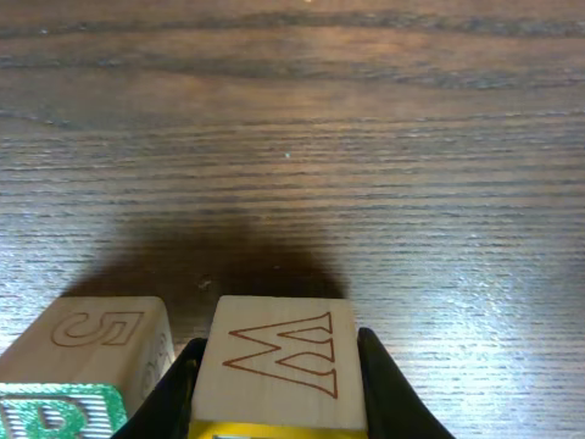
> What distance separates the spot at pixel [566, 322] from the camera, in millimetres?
The depth is 105 mm.
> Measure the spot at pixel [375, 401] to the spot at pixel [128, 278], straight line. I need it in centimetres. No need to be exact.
Somewhere around 7 cm.
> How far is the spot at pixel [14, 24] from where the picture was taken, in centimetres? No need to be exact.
The camera is 8 cm from the spot at pixel [14, 24].
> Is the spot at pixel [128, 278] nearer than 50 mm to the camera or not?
Nope.
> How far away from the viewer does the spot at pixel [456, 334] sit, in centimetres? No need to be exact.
Close to 11 cm.
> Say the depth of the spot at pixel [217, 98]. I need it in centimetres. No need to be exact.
8 cm, roughly.
